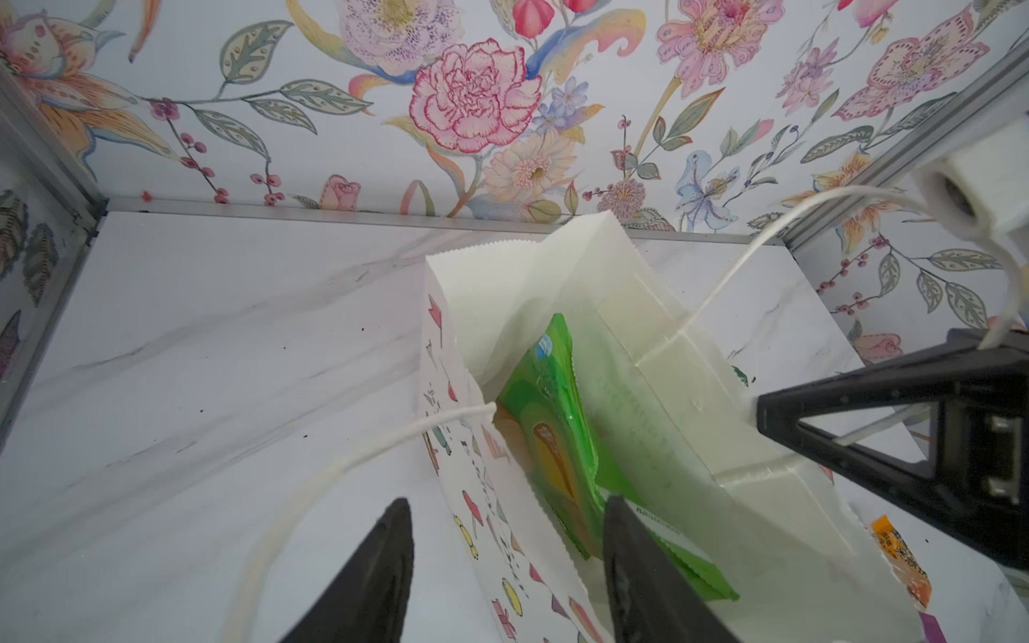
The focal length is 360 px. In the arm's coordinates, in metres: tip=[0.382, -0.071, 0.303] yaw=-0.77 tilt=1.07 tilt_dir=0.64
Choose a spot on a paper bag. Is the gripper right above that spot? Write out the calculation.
Paper bag: pixel (752, 503)
Going straight down, the gripper lands at: (422, 553)
Error right in the picture ~ 0.150 m
Error up in the picture ~ 0.015 m
Picture right, in the arm's axes = (cos(yaw), sin(yaw)) = (cos(-0.77), sin(-0.77)) = (0.718, -0.696)
Picture up, in the arm's axes = (-sin(yaw), cos(yaw)) = (0.696, 0.718)
Move = error right * picture right + error up * picture up = 0.150 * (0.718, -0.696) + 0.015 * (0.696, 0.718) = (0.118, -0.094) m
New position = tip + move = (0.382, -0.071) + (0.118, -0.094) = (0.500, -0.165) m
Distance to move = sqrt(0.118**2 + (-0.094)**2) = 0.151 m
Lined up (within 0.02 m)? 0.151 >= 0.02, so no
